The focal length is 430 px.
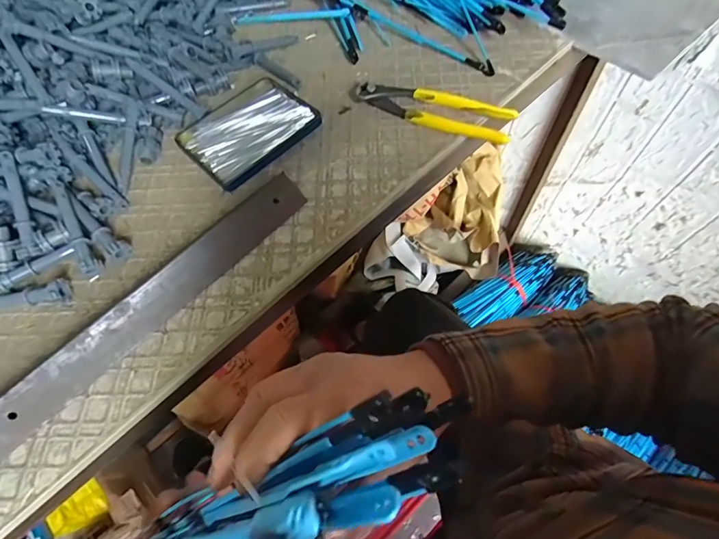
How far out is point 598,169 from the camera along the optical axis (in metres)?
0.797

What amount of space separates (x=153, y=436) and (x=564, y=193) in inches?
43.13

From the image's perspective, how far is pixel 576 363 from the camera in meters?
0.268

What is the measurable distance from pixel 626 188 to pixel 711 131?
177 millimetres

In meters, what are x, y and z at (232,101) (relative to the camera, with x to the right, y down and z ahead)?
(-0.137, -0.181, 0.462)

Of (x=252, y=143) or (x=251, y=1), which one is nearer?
(x=252, y=143)

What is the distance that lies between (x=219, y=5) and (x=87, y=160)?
26.9 centimetres

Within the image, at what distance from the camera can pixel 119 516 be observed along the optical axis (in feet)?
2.507

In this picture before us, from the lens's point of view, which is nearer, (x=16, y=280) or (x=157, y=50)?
(x=16, y=280)

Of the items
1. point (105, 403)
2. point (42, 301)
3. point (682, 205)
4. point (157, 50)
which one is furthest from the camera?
point (682, 205)

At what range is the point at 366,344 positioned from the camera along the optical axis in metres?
0.942

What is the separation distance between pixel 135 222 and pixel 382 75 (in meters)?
0.306

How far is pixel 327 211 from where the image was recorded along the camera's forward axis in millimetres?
402

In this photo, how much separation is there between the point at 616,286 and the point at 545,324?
800 millimetres

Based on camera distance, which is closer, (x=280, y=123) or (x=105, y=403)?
(x=105, y=403)

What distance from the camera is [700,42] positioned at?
554 mm

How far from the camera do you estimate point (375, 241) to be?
3.312 ft

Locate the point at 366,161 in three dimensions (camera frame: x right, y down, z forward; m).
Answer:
(0.007, -0.109, 0.428)

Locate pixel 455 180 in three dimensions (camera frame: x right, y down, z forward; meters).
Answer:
(0.205, -0.189, 0.914)

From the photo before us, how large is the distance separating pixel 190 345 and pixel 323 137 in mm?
243

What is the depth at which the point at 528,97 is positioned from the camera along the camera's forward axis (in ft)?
1.685

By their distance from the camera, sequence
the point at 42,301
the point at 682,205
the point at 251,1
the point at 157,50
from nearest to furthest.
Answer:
1. the point at 42,301
2. the point at 157,50
3. the point at 251,1
4. the point at 682,205

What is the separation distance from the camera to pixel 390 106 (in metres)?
0.458
